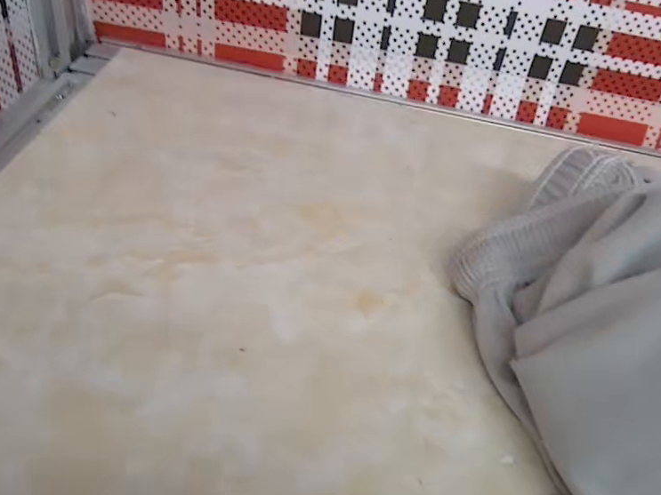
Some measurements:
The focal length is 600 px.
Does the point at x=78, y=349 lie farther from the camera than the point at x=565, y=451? Yes.
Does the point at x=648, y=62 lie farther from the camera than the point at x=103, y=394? Yes.
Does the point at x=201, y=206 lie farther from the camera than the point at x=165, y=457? Yes.
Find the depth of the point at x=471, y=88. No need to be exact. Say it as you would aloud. Five hundred seventy-six millimetres.
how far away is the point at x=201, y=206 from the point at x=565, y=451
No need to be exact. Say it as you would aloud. Two hundred fifty-seven millimetres.
